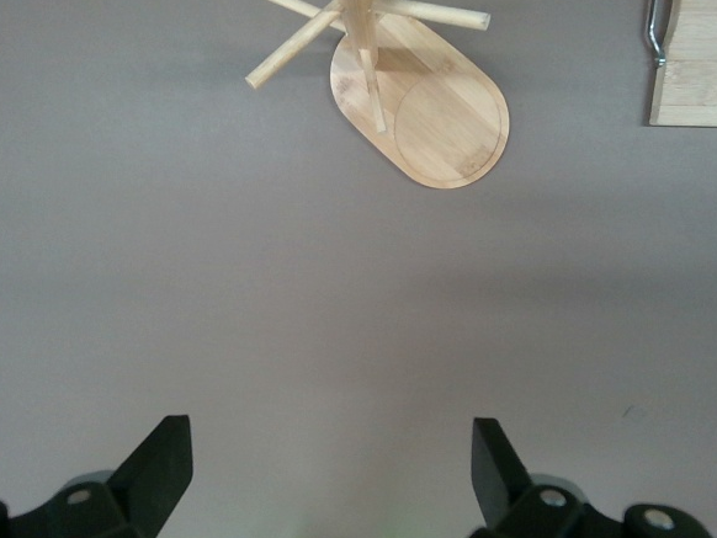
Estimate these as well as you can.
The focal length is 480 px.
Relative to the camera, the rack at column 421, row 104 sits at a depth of 53 cm.
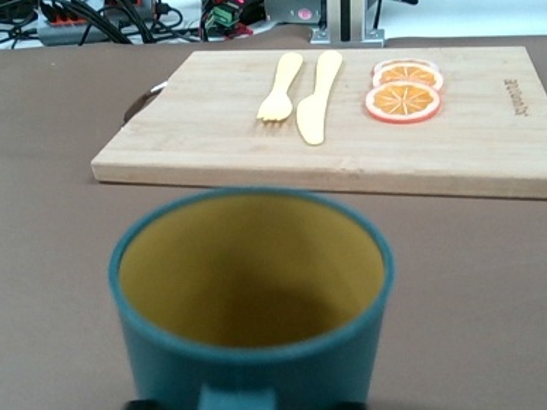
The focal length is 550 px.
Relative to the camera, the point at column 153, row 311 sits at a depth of 17 cm.
